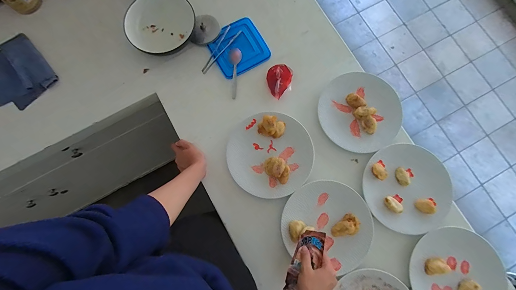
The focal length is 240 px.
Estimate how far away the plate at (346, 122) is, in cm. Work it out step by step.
Edges: (317, 112), (402, 112)
True span ≈ 20.8 cm
Apparent span = 402 - 317 = 85 px
Depth = focal length * true span / apparent span = 240 * 20.8 / 85 = 58.7 cm
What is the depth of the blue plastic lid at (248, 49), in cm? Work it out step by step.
Edges: (215, 62), (261, 36)
True span ≈ 14.0 cm
Apparent span = sqrt((261 - 215)^2 + (62 - 36)^2) = 53 px
Depth = focal length * true span / apparent span = 240 * 14.0 / 53 = 63.4 cm
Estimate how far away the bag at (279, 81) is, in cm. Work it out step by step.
Edges: (278, 64), (278, 99)
True span ≈ 8.9 cm
Apparent span = 99 - 64 = 35 px
Depth = focal length * true span / apparent span = 240 * 8.9 / 35 = 61.0 cm
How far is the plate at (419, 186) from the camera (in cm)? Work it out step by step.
Edges: (406, 143), (406, 234)
True span ≈ 21.0 cm
Apparent span = 234 - 143 = 91 px
Depth = focal length * true span / apparent span = 240 * 21.0 / 91 = 55.4 cm
